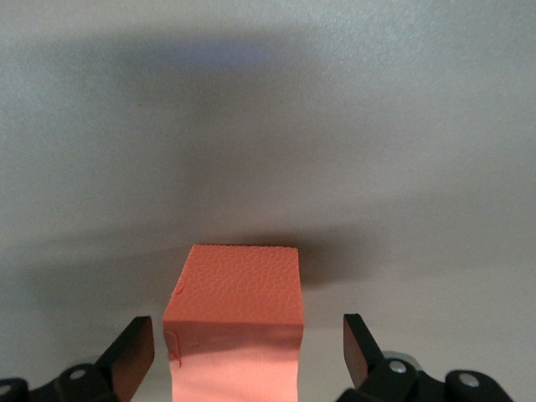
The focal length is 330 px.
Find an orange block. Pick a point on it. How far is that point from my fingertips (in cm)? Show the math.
Where the fingertips would meet: pixel (248, 320), depth ≈ 16.4 cm
Orange block: pixel (233, 316), depth ≈ 13.9 cm
Ahead = object depth − fingertip depth = 13.9 − 16.4 = -2.5 cm
Right of the fingertips ≈ -0.5 cm
Down from the fingertips ≈ -1.1 cm
Distance = √(ahead² + right² + down²) = √((-2.5)² + (-0.5)² + (-1.1)²) = 2.8 cm
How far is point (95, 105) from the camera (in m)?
0.155
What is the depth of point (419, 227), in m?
0.181
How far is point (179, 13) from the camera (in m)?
0.139
